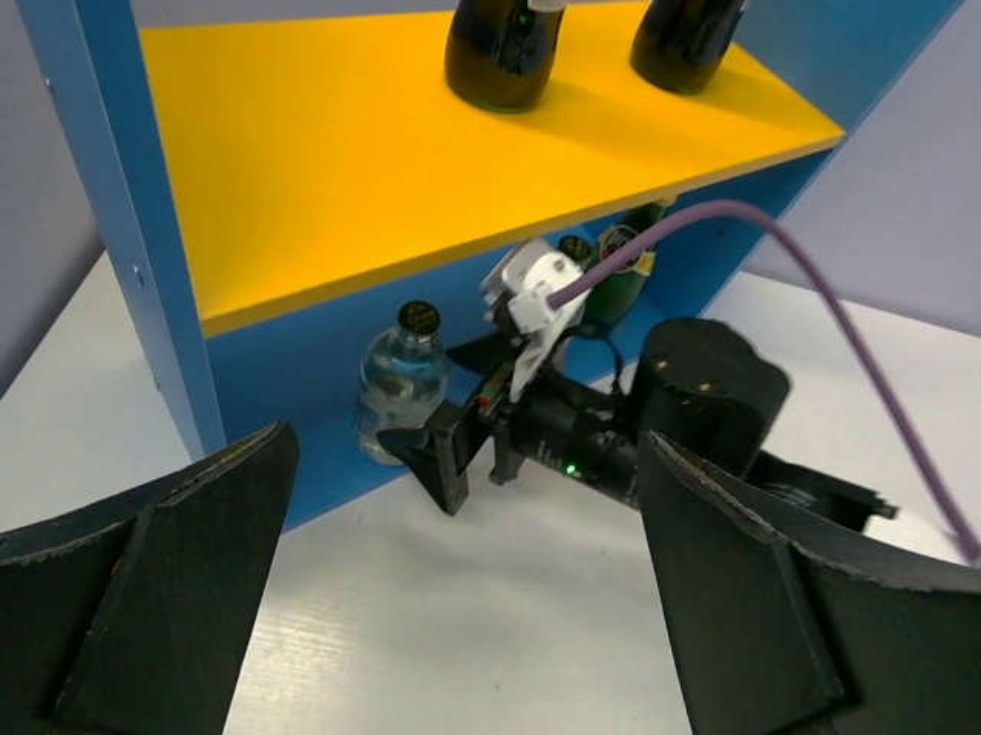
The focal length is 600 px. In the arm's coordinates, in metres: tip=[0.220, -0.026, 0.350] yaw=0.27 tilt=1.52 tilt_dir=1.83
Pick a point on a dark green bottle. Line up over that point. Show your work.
Dark green bottle: pixel (501, 42)
Going straight down, the gripper lands at: (348, 677)
Offset right in the image ≈ 0.015 m
Offset up in the image ≈ 0.266 m
Image right, in the arm's axes = (cos(yaw), sin(yaw)) = (cos(0.27), sin(0.27)) = (0.964, 0.267)
Image up, in the arm's axes = (-sin(yaw), cos(yaw)) = (-0.267, 0.964)
Move = offset right × image right + offset up × image up = 0.015 × (0.964, 0.267) + 0.266 × (-0.267, 0.964) = (-0.057, 0.260) m
Target = tip + move = (0.220, -0.026) + (-0.057, 0.260) = (0.163, 0.234) m
Length of the move = √((-0.057)² + 0.260²) = 0.266 m
Already lined up (within 0.02 m)? 0.266 ≥ 0.02, so no
